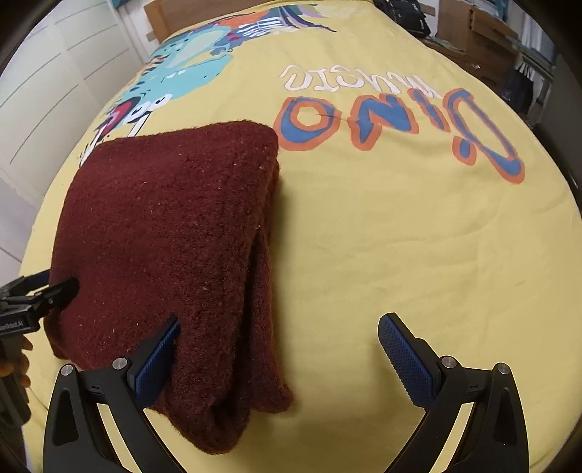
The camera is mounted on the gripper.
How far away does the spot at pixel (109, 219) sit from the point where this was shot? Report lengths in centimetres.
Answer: ~11.7 cm.
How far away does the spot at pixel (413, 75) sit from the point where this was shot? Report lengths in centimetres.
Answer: ~27.9 cm.
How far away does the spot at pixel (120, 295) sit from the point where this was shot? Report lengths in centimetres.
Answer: ~10.8 cm.
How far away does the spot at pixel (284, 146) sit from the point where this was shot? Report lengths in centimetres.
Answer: ~21.4 cm.
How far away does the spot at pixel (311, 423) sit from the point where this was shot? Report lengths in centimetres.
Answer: ~11.5 cm.
